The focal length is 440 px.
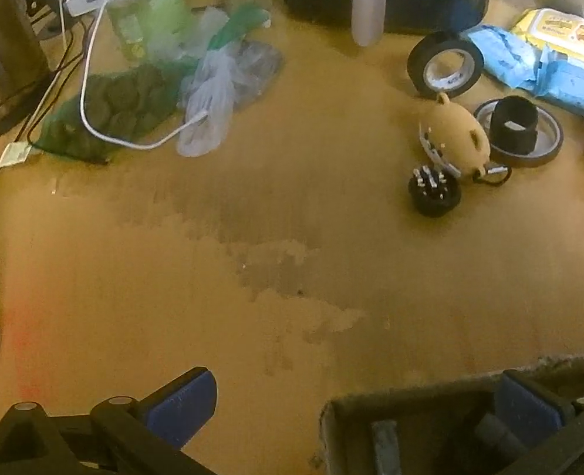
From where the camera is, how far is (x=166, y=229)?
1.164ft

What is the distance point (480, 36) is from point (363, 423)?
0.445 m

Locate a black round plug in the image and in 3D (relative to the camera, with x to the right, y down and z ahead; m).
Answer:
[434, 187], at (0.110, -0.040, 0.325)

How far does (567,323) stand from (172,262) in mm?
308

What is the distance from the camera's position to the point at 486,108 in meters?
0.385

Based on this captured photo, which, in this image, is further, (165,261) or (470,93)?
(470,93)

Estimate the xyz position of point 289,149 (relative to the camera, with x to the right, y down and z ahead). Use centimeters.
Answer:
(-0.3, -7.9, 38.8)

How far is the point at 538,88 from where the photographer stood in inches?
15.44

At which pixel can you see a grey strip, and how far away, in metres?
[387, 448], 0.232 metres

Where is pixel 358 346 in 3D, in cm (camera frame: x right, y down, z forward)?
(4.4, 7.3, 28.5)

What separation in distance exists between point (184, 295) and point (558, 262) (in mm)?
294

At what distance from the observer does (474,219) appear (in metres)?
0.328

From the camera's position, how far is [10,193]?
0.410 meters

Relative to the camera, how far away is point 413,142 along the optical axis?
37.8 centimetres

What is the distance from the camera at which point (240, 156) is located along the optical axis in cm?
39.0

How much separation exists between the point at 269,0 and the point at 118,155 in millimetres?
278

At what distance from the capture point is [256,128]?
0.407m

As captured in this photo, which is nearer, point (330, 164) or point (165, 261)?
point (165, 261)

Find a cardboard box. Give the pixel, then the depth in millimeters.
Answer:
(564, 371), 196 millimeters

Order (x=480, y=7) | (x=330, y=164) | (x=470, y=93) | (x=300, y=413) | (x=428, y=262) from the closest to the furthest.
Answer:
(x=300, y=413) → (x=428, y=262) → (x=330, y=164) → (x=470, y=93) → (x=480, y=7)
